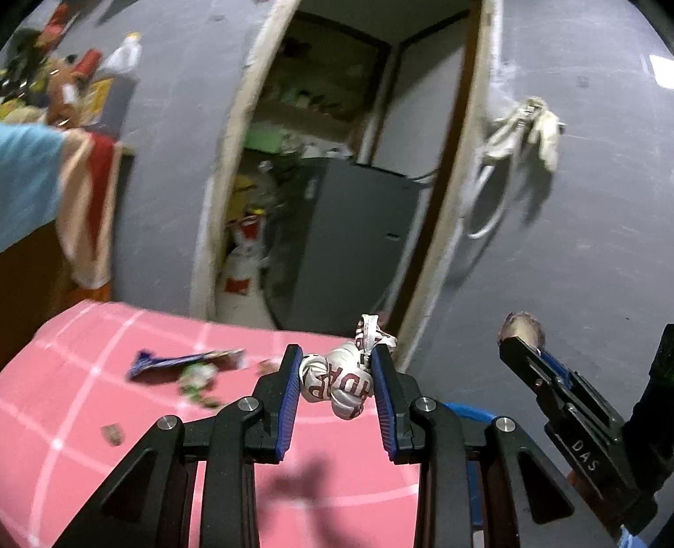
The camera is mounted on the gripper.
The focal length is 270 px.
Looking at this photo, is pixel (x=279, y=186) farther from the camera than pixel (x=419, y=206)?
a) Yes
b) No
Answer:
a
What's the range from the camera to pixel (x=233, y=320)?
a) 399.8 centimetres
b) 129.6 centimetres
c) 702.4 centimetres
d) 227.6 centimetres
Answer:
b
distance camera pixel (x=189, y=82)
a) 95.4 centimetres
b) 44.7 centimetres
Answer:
b
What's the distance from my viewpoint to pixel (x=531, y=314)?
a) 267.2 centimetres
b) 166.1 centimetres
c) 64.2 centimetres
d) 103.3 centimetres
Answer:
c
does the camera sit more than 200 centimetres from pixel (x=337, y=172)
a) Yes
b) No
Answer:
b
